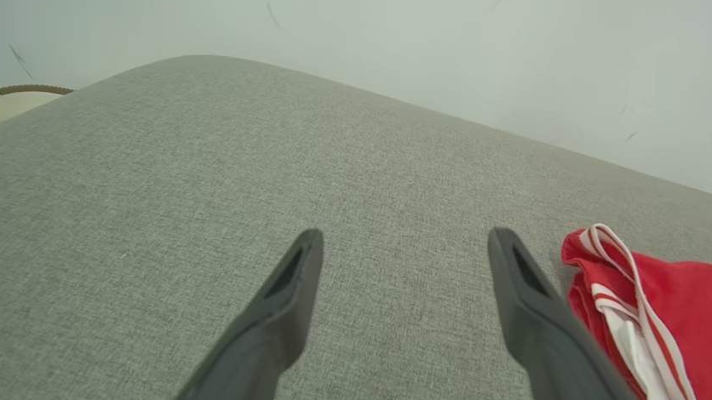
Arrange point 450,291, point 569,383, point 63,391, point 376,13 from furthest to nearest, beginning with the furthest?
point 376,13, point 450,291, point 63,391, point 569,383

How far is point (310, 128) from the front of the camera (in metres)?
0.336

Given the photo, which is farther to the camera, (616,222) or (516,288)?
(616,222)

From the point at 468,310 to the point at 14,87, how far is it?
2.690 feet

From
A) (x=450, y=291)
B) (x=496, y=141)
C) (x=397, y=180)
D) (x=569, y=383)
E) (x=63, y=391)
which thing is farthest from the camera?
(x=496, y=141)

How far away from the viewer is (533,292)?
3.02 inches

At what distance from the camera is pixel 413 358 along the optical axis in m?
0.187

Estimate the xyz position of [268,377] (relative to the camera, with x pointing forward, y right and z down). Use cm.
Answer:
(7.6, -1.6, 3.2)

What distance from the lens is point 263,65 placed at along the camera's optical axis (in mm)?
473

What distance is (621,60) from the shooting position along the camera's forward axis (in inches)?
20.62

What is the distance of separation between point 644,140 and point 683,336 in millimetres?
487

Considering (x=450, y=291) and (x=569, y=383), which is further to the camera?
(x=450, y=291)

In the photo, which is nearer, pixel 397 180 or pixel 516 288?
pixel 516 288

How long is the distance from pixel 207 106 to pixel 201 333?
21.6 cm

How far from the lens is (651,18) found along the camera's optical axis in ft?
1.615

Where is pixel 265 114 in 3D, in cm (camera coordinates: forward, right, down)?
(34.7, -7.4, -6.9)

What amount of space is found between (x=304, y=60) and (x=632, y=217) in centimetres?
47.7

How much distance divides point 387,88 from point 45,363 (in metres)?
0.521

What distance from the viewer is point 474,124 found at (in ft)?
1.418

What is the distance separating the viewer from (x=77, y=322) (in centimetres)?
18.4

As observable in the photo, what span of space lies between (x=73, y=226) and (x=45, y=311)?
0.168ft

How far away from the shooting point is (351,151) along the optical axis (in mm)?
315

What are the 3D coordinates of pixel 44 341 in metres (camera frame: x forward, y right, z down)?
(0.176, -0.126, 0.058)
